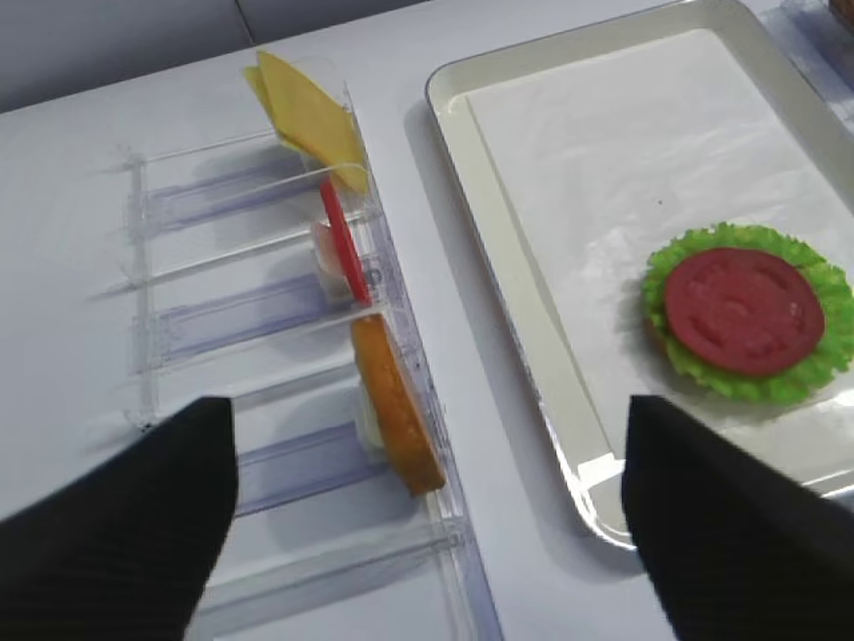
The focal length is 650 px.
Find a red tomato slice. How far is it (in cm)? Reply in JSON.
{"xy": [739, 306], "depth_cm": 37.2}
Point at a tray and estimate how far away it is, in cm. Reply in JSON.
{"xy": [567, 273], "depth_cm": 42.6}
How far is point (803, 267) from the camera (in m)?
0.39
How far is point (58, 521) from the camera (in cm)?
7.6
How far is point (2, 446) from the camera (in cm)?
41.2
